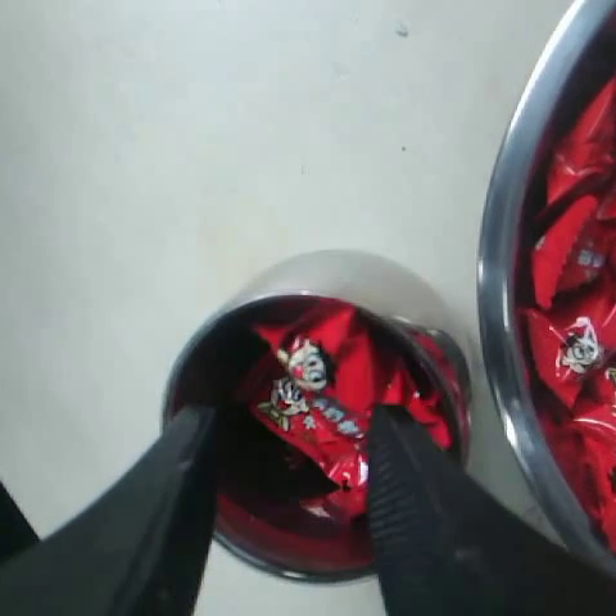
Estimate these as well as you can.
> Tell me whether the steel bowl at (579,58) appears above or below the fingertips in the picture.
Above.
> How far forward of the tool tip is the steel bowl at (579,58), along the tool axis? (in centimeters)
5.9 centimeters.
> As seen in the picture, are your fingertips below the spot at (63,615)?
No.
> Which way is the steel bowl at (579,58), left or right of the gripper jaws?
Right.
